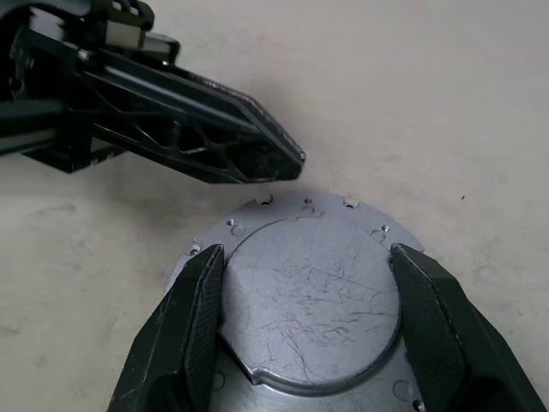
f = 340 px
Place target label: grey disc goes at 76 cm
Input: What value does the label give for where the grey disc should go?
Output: 76 cm
Input: Looking at this photo, what's the depth of the point at x=310, y=288, in millimetres? A rough figure will do.
Output: 98mm
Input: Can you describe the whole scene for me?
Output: A round, grey, metallic-looking part with a raised centre lies on a pale, slightly smudged surface. Two black textured fingers reach in from the bottom on either side of its raised centre. Another black, angular mechanical piece extends in from the upper left.
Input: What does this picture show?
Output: Black gripper fingers sit on either side of a scratched grey disc-shaped part on a pale surface, with another black mechanical device at the upper left.
Input: Is the spot at x=398, y=307 farther from the camera than the spot at x=386, y=204, or is it the other way around?
Output: the spot at x=386, y=204
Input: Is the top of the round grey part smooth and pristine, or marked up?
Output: Marked up with scratches
Input: Let me know the depth of the spot at x=476, y=202. Report lengths in millimetres. A rough figure will do.
Output: 152mm
